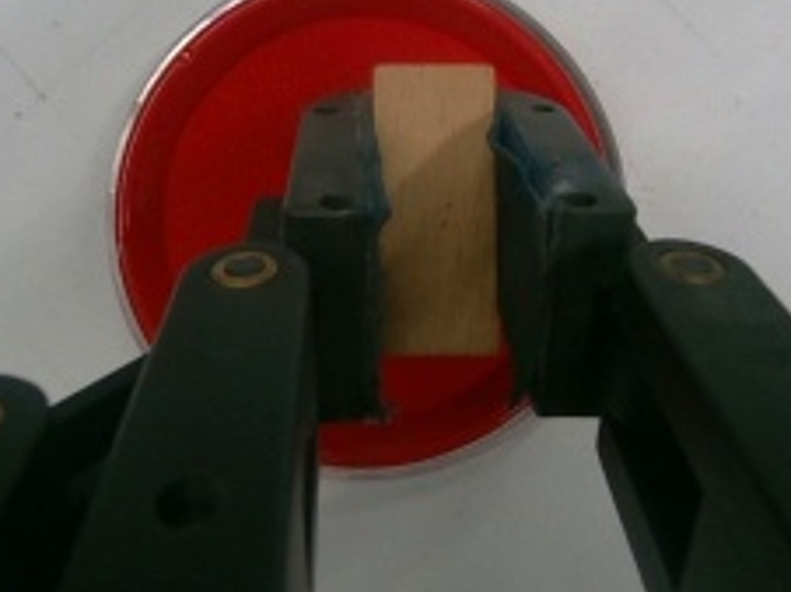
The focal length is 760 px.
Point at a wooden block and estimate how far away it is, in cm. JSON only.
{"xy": [432, 99], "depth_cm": 10.1}
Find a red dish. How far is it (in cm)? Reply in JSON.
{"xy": [288, 47], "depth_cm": 11.8}
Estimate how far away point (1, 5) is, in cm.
13.4
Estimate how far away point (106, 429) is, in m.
0.072
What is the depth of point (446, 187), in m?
0.101
